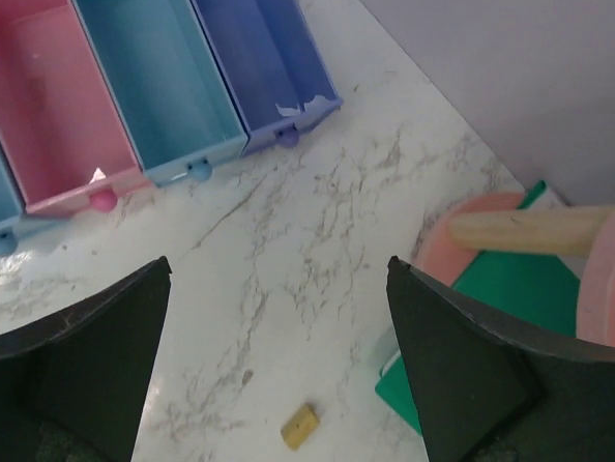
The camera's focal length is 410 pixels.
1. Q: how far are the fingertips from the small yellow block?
24.0 centimeters
